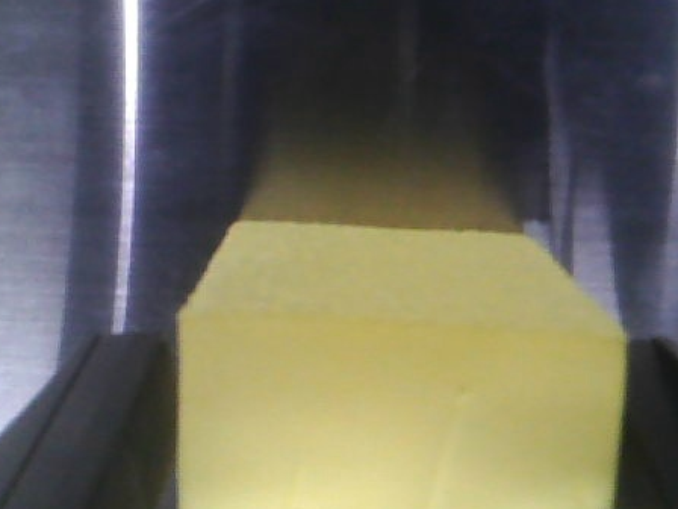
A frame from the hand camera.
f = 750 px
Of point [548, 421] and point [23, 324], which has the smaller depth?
point [548, 421]

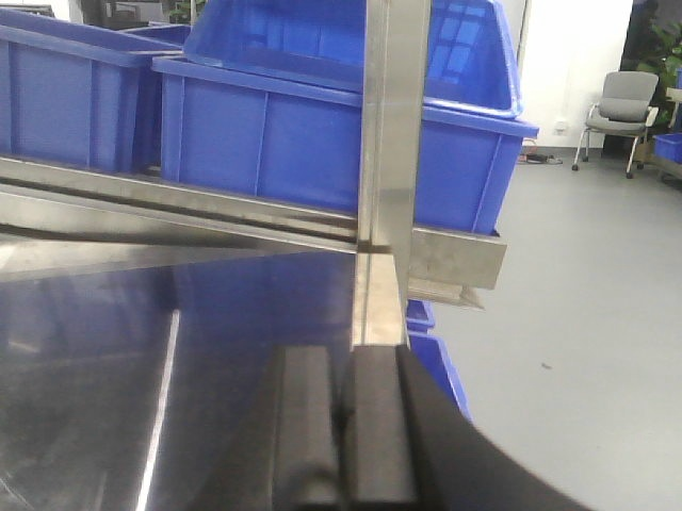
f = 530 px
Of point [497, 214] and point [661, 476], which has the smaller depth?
point [497, 214]

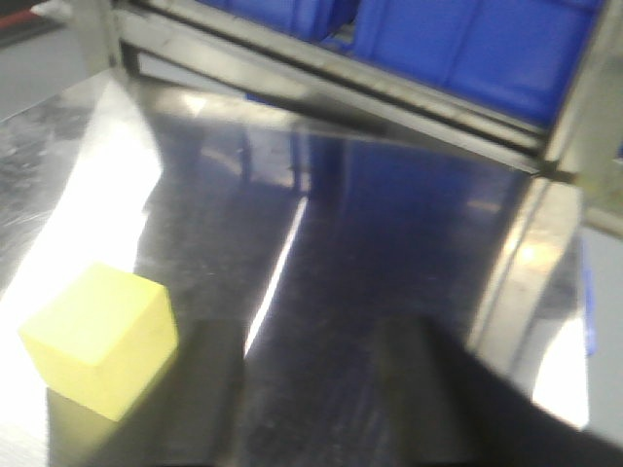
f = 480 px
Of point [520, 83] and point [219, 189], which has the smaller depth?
point [219, 189]

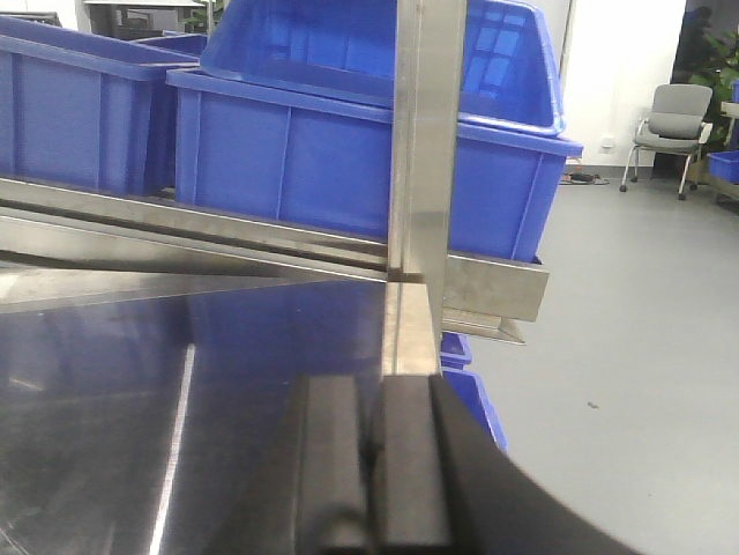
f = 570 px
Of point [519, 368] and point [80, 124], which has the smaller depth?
point [80, 124]

